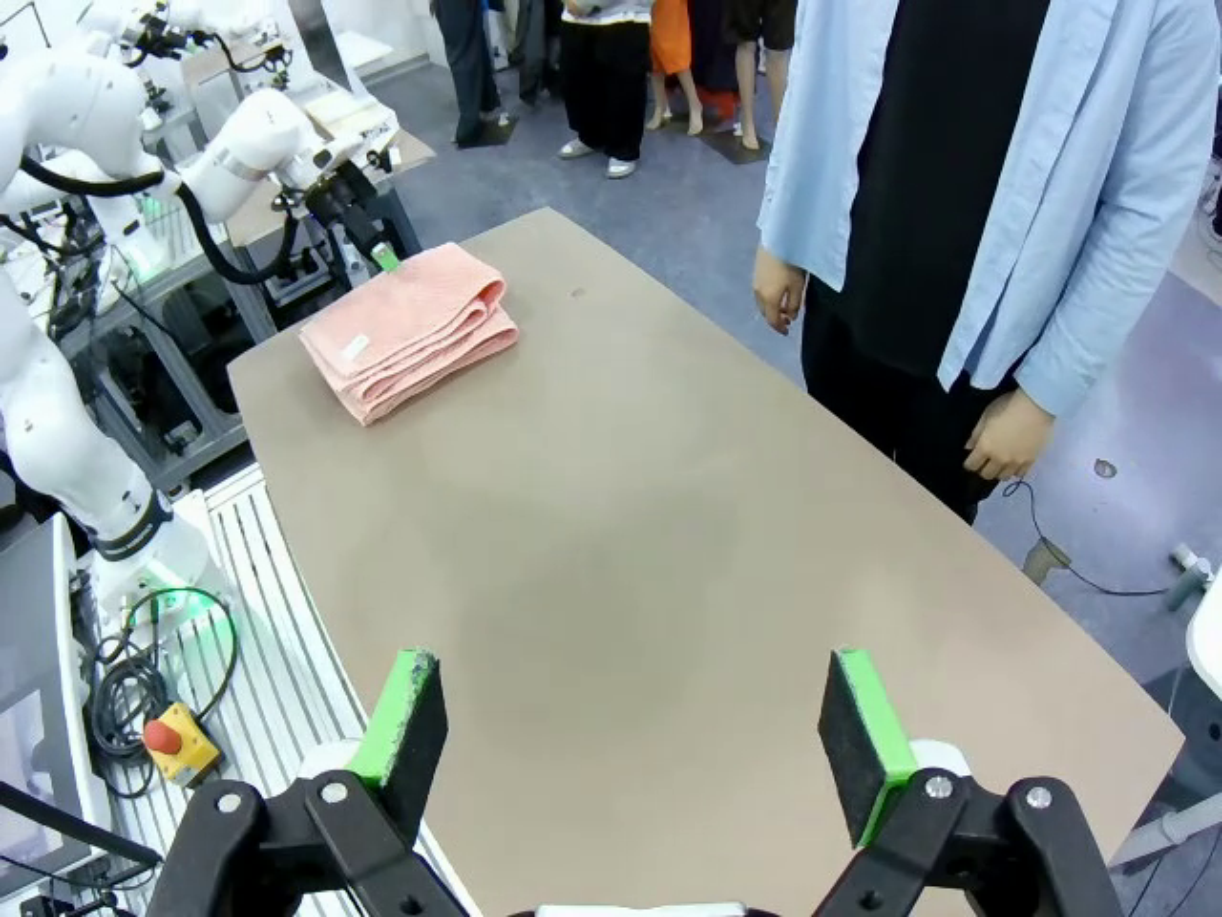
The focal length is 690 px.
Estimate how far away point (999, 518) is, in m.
1.64
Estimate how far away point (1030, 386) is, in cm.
60.3
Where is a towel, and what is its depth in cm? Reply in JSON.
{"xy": [411, 331], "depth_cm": 84.3}
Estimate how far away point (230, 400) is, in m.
2.13
